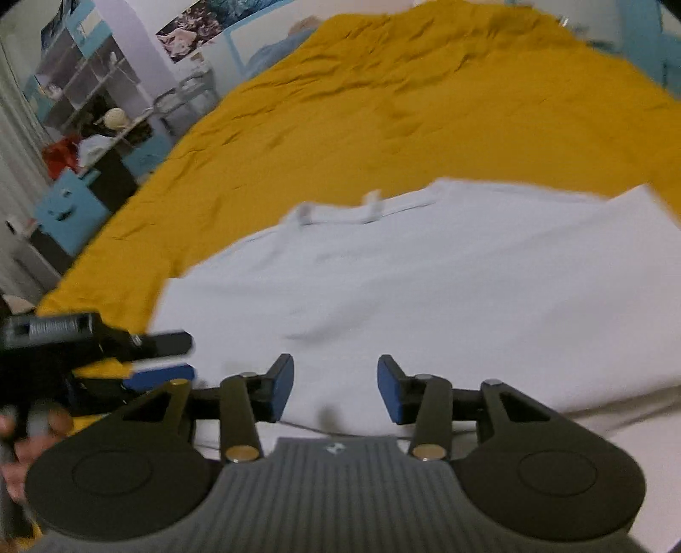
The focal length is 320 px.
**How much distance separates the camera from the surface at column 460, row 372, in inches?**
7.4 in

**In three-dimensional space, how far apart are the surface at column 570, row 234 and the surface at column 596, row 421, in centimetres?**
16.1 cm

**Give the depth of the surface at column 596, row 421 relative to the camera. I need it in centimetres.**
12.6 cm

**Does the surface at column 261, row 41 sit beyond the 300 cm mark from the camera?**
no

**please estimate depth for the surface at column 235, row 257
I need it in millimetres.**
370 mm

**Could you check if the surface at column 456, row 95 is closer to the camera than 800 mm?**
yes

